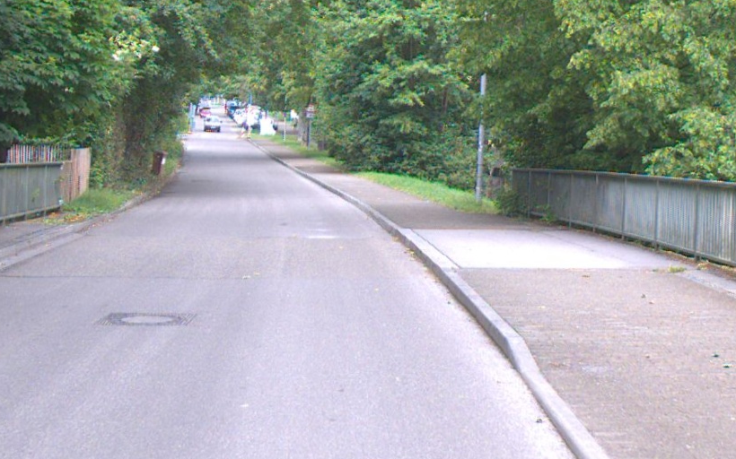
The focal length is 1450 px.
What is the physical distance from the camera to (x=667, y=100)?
2166 cm

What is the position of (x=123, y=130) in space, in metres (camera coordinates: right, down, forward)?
(-6.61, -2.56, 39.33)

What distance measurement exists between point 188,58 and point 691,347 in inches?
1377

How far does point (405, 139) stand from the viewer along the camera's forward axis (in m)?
61.5

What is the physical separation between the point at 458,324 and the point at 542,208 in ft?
54.4

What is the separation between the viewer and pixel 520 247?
20.0m

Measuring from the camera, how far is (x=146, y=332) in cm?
1195

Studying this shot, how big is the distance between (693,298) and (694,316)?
5.05ft

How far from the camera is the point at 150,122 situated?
46358 millimetres

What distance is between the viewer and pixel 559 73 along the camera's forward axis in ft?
80.1

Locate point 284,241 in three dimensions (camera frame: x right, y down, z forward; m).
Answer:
(-1.33, 0.18, 23.32)

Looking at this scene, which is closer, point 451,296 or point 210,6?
point 451,296

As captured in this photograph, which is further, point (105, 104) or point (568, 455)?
point (105, 104)

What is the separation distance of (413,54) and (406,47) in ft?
1.41

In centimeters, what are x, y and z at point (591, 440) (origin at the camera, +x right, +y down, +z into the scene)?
(116, 104, 754)

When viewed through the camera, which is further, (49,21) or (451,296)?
(49,21)

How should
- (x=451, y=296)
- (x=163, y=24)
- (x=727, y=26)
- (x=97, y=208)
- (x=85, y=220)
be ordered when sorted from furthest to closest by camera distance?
(x=163, y=24)
(x=97, y=208)
(x=85, y=220)
(x=727, y=26)
(x=451, y=296)

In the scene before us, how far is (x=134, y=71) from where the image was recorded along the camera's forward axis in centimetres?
3591

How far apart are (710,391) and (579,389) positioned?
80cm

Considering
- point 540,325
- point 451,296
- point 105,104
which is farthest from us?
point 105,104

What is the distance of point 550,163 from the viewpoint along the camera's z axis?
2941 centimetres

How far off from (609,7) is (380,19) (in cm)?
3715

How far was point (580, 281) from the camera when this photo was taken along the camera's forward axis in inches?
596
